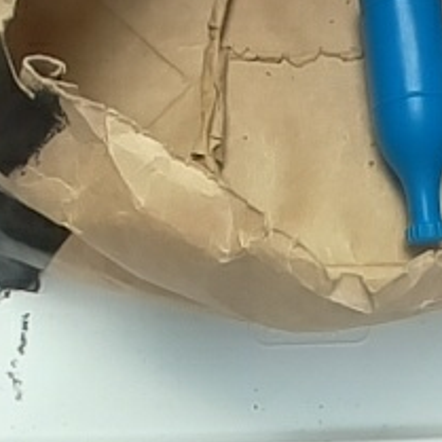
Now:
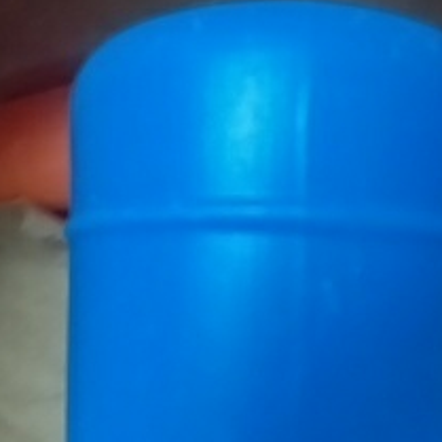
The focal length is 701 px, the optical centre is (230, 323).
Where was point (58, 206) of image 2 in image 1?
out of view
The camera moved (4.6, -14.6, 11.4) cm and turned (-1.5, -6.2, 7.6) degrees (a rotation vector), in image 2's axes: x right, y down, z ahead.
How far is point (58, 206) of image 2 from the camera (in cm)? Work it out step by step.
Match in image 1: out of view, so can't triangulate
Depth by eye ≈ 16.9 cm
